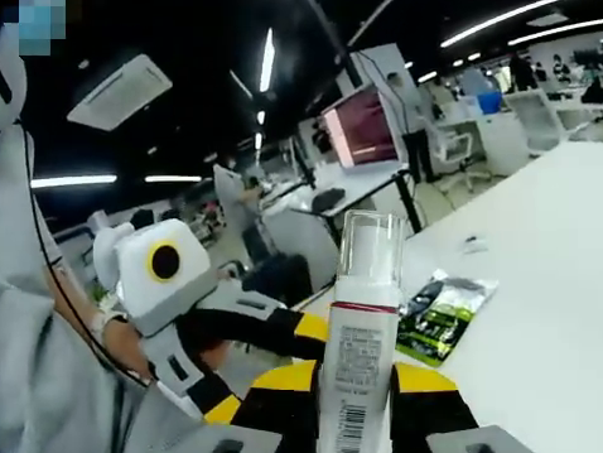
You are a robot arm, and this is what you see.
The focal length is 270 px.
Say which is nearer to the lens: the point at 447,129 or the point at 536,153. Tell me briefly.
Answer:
the point at 536,153
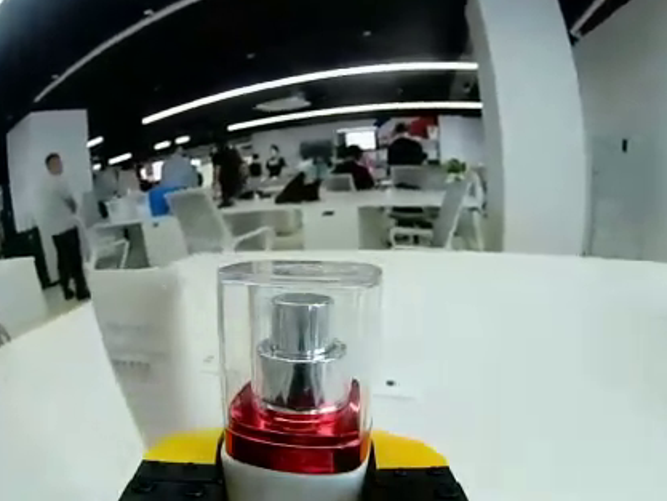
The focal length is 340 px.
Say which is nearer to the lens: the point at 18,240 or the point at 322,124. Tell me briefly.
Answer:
the point at 18,240
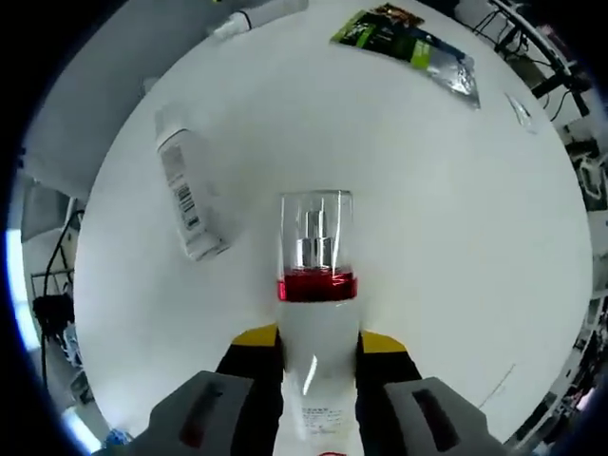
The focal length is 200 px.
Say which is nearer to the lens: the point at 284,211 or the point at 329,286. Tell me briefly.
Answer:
the point at 329,286
